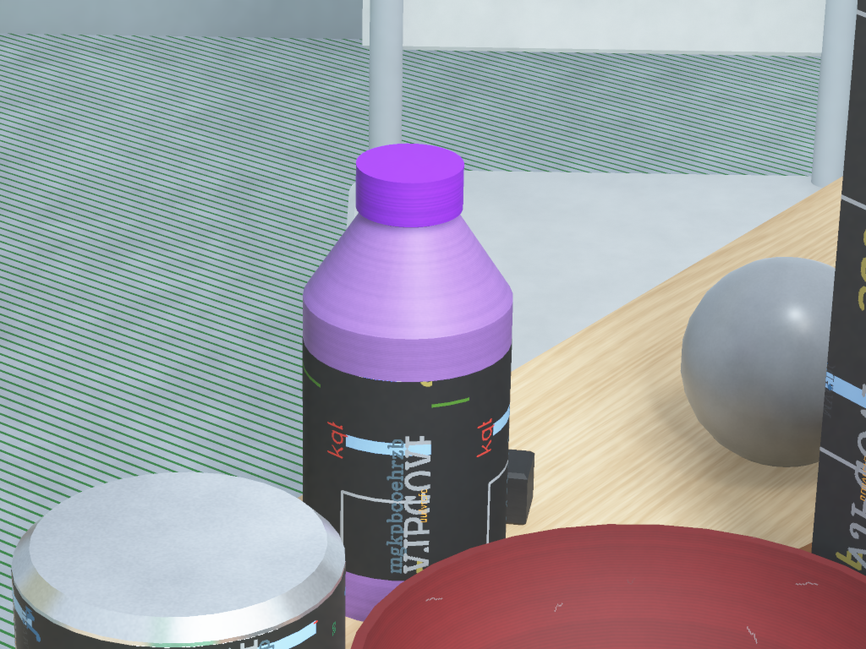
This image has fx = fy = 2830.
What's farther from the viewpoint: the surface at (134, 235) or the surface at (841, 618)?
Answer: surface at (134, 235)
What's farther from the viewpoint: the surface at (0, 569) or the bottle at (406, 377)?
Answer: surface at (0, 569)
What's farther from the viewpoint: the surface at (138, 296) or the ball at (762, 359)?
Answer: surface at (138, 296)
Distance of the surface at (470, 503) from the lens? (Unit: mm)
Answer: 801
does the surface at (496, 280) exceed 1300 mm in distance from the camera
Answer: nope
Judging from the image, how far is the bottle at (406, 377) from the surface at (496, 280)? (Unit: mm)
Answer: 40
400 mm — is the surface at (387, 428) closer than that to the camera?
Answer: nope
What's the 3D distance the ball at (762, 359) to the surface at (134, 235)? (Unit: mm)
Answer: 2649
